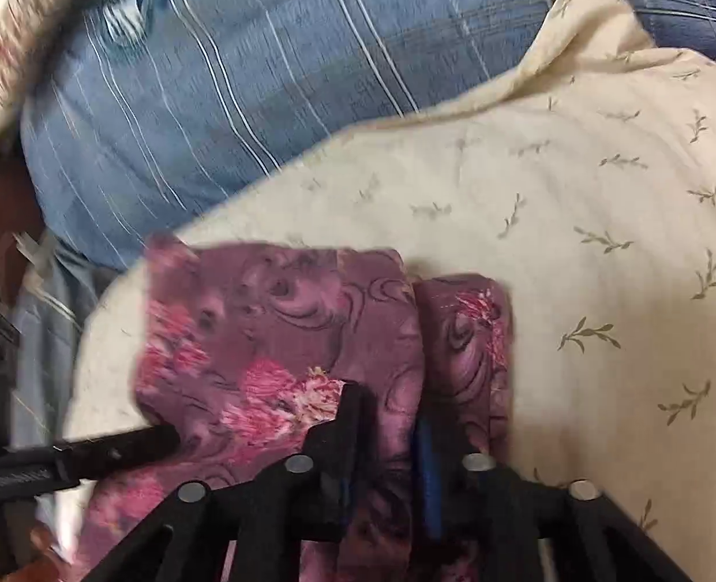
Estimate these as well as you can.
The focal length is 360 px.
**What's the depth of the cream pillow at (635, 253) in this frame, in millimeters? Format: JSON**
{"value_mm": 115}

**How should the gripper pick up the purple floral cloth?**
Grip it gently by the folded layers and lift slowly so it does not unfold.

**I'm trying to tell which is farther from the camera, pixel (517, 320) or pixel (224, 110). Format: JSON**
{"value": "pixel (224, 110)"}

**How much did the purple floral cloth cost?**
I can't tell its price from a photo.

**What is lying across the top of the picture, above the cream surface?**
Blue fabric with pale stripes

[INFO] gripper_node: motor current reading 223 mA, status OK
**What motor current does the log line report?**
The log line reports a motor current of 223 mA.

